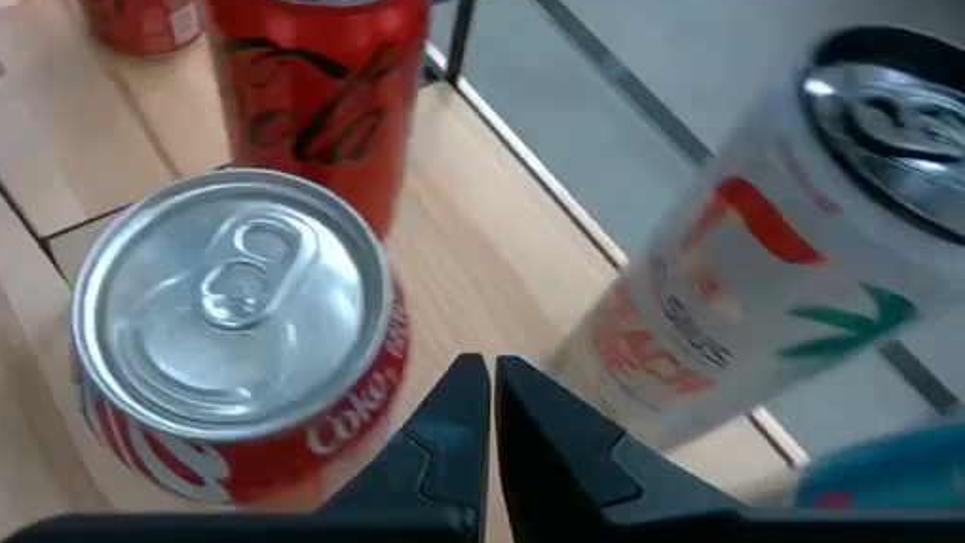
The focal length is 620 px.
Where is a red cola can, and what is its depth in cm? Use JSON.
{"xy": [316, 8], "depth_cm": 15.3}
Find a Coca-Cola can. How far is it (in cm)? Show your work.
Pixel: (244, 327)
Edge pixels: (163, 193), (305, 477)
Size in the image = √((305 - 163)² + (477 - 193)²) = 318 px
True size ≈ 6.0 cm
Depth = focal length · true size / size in the image = 620 · 6.0 / 318 = 11.7 cm
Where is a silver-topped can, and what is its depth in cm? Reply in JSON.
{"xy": [863, 213], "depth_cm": 10.5}
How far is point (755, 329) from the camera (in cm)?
13.5
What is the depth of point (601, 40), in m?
1.814
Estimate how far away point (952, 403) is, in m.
1.345
